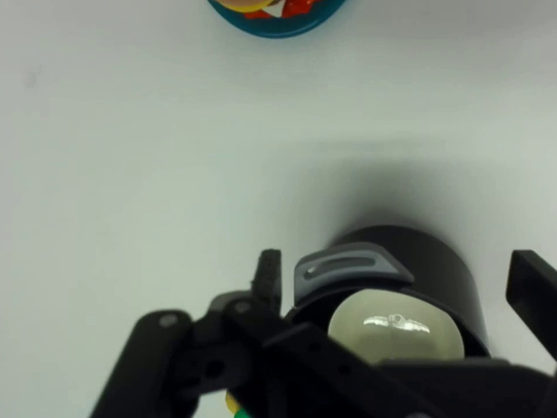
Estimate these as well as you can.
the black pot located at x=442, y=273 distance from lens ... 8.6 inches
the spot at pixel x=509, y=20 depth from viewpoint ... 7.9 inches
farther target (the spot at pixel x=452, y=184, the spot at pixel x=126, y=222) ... The spot at pixel x=126, y=222
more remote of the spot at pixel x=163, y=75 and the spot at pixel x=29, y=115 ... The spot at pixel x=29, y=115
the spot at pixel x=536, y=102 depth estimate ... 8.3 inches
